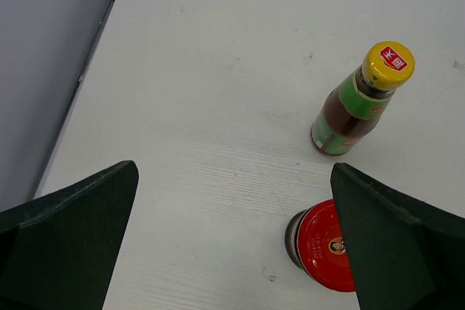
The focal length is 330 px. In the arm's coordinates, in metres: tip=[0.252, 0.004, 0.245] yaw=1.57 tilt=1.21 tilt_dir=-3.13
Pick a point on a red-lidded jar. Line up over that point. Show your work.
Red-lidded jar: at (313, 235)
Spot straight below the gripper: (244, 213)
Error right in the image ≈ 0.053 m
Error up in the image ≈ -0.026 m
Image right, in the arm's axes = (cos(yaw), sin(yaw)) = (cos(1.57), sin(1.57)) = (0.001, 1.000)
Image up, in the arm's axes = (-sin(yaw), cos(yaw)) = (-1.000, 0.001)
Move = error right * image right + error up * image up = 0.053 * (0.001, 1.000) + (-0.026) * (-1.000, 0.001) = (0.026, 0.053) m
Goal = tip + move = (0.252, 0.004) + (0.026, 0.053) = (0.278, 0.057) m
Length of the move = sqrt(0.026^2 + 0.053^2) = 0.059 m
Lined up before the move (within 0.02 m)? 0.059 >= 0.02, so no
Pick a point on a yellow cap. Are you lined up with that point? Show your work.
Yellow cap: at (388, 66)
Spot straight below the gripper: (244, 213)
Error right in the image ≈ 0.097 m
Error up in the image ≈ 0.078 m
Image right, in the arm's axes = (cos(yaw), sin(yaw)) = (cos(1.57), sin(1.57)) = (0.001, 1.000)
Image up, in the arm's axes = (-sin(yaw), cos(yaw)) = (-1.000, 0.001)
Move = error right * image right + error up * image up = 0.097 * (0.001, 1.000) + 0.078 * (-1.000, 0.001) = (-0.078, 0.097) m
Goal = tip + move = (0.252, 0.004) + (-0.078, 0.097) = (0.174, 0.101) m
Length of the move = sqrt((-0.078)^2 + 0.097^2) = 0.124 m
Lined up (within 0.02 m)? 0.124 >= 0.02, so no
